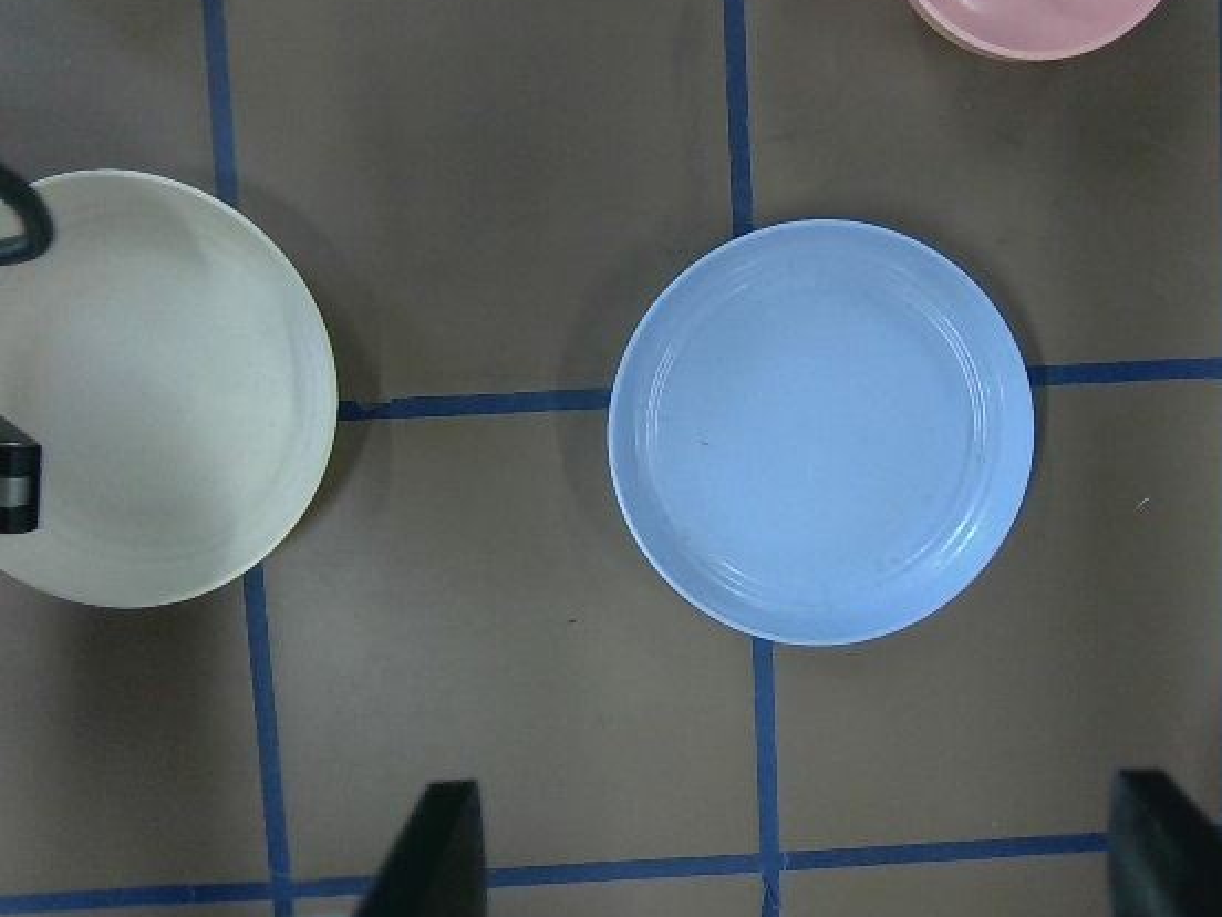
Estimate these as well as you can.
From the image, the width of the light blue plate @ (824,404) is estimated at 20.0 cm.
